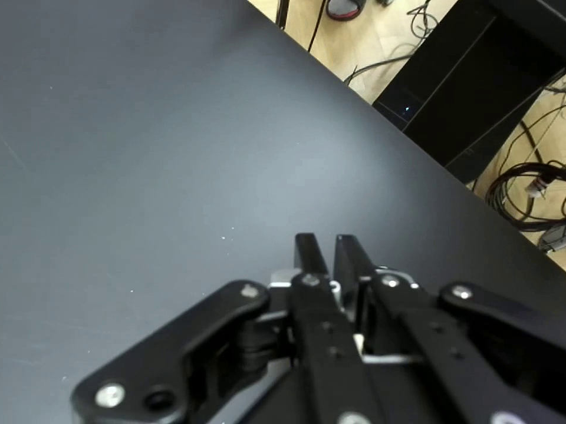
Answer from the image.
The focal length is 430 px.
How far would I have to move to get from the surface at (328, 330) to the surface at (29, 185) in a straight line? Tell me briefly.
It's about 39.3 centimetres.

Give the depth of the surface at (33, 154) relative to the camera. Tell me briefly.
40.5 centimetres from the camera.

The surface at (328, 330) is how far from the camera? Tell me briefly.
It's about 9.8 centimetres away.

